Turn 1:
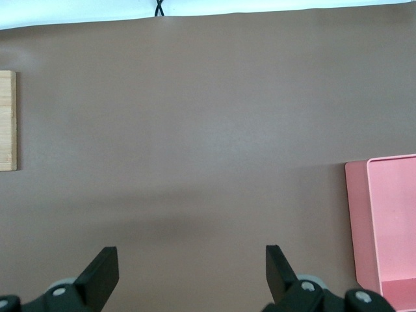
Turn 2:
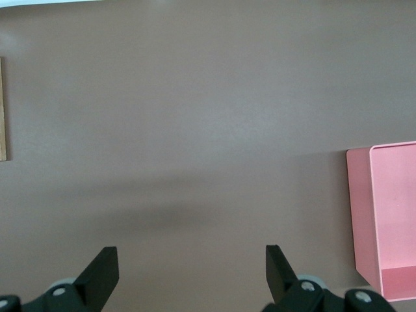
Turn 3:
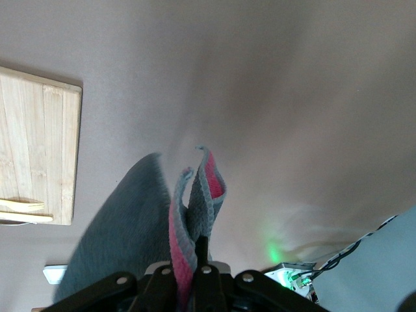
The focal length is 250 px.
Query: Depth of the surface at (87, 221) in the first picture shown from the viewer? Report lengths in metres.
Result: Estimated at 0.604 m.
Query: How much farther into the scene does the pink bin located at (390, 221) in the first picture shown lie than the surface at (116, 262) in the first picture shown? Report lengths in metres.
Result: My estimate is 0.455 m.
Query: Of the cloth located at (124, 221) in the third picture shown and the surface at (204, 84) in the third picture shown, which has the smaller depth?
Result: The cloth located at (124, 221) in the third picture shown is in front.
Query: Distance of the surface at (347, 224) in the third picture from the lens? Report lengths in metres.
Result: I'd say 0.723 m.
